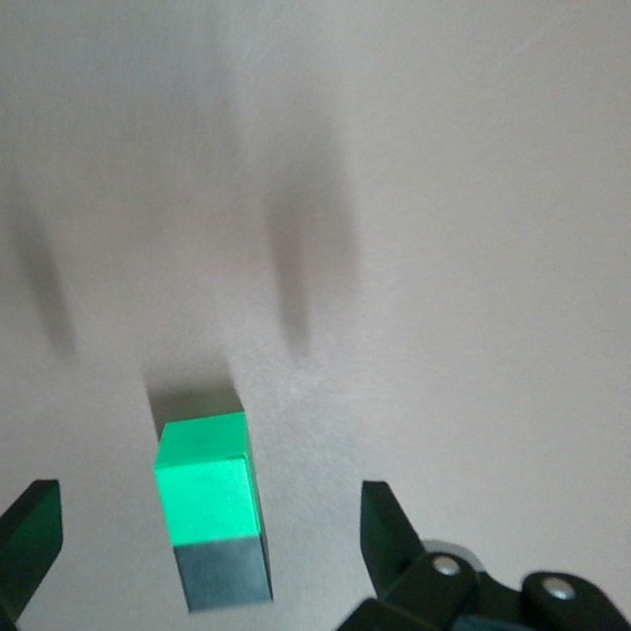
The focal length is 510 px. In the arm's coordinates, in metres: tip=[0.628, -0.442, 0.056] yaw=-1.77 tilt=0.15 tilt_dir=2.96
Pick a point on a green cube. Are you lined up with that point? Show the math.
Green cube: pixel (204, 480)
Going straight down, the gripper lands at: (212, 513)
Error right in the image ≈ -0.003 m
Error up in the image ≈ 0.013 m
Image right, in the arm's axes = (cos(yaw), sin(yaw)) = (cos(-1.77), sin(-1.77)) = (-0.198, -0.980)
Image up, in the arm's axes = (-sin(yaw), cos(yaw)) = (0.980, -0.198)
Move = error right * image right + error up * image up = -0.003 * (-0.198, -0.980) + 0.013 * (0.980, -0.198) = (0.013, 0.000) m
New position = tip + move = (0.628, -0.442) + (0.013, 0.000) = (0.641, -0.442) m
Distance to move = sqrt(0.013^2 + 0.000^2) = 0.013 m
Lined up (within 0.02 m)? 0.013 < 0.02, so yes
